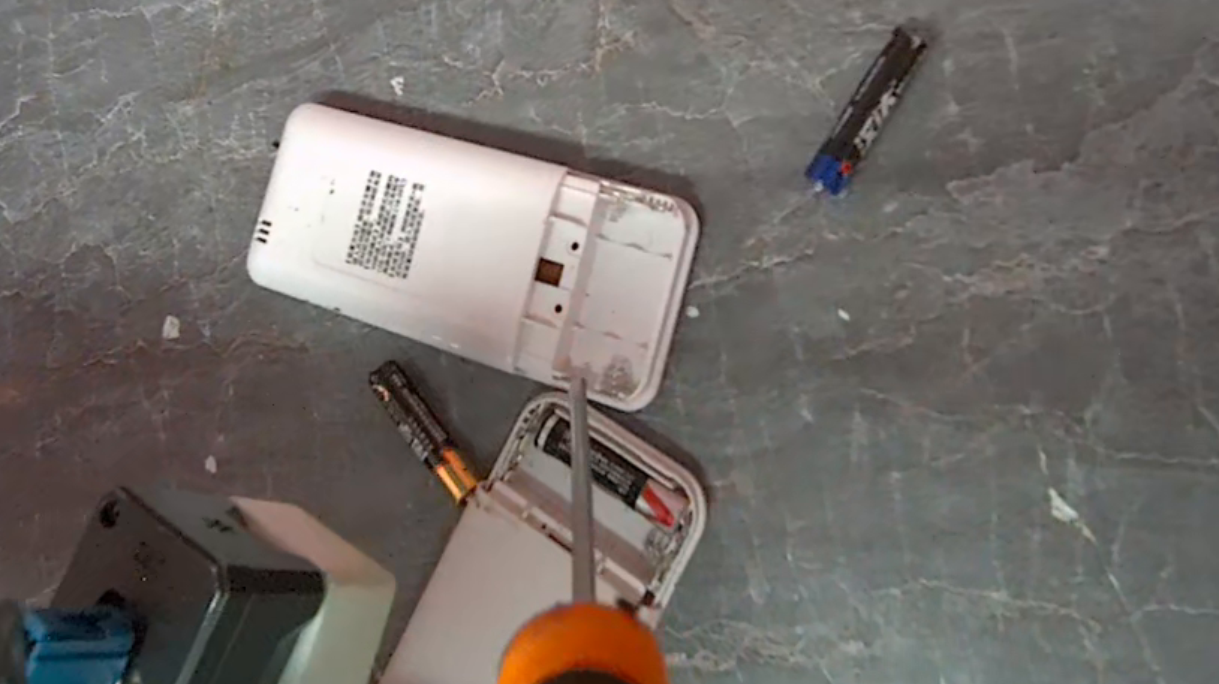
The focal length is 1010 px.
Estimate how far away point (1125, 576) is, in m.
0.22
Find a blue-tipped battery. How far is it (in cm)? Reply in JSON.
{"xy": [881, 87], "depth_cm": 25.1}
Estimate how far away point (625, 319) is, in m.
0.26
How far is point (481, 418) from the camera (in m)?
0.28
